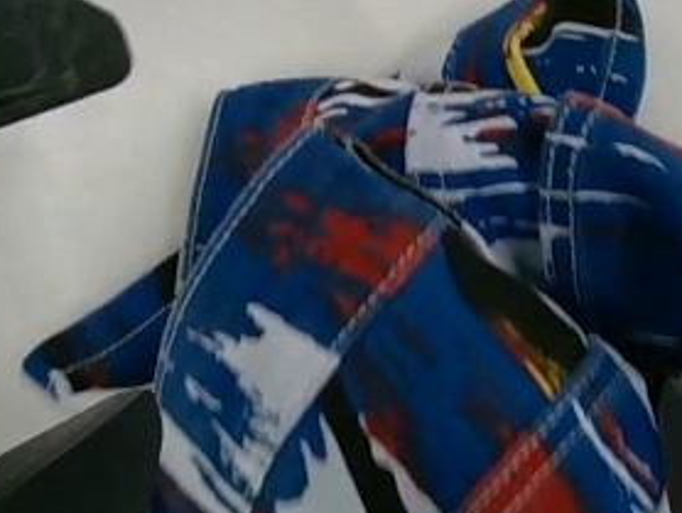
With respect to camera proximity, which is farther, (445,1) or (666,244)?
(445,1)

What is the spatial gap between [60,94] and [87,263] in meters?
0.162

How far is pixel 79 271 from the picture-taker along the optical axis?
13.18 inches

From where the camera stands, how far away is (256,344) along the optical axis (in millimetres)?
221

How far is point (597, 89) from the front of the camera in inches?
12.33

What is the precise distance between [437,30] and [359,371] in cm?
16.8

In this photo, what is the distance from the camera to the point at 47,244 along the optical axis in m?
0.338

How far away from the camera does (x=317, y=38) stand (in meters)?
0.346

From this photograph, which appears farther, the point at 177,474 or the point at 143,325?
the point at 143,325

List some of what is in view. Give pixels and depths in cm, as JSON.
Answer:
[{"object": "trousers", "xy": [462, 423], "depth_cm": 21.1}]

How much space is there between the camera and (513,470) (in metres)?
0.210

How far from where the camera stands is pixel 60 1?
177 mm

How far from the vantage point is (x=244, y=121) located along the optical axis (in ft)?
0.989

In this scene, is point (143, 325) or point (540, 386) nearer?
point (540, 386)

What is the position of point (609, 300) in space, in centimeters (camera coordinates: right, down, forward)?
(6.9, 1.1, 24.2)

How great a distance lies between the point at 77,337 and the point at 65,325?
2.5 centimetres

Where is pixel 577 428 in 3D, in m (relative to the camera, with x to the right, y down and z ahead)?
(0.054, 0.039, 0.215)
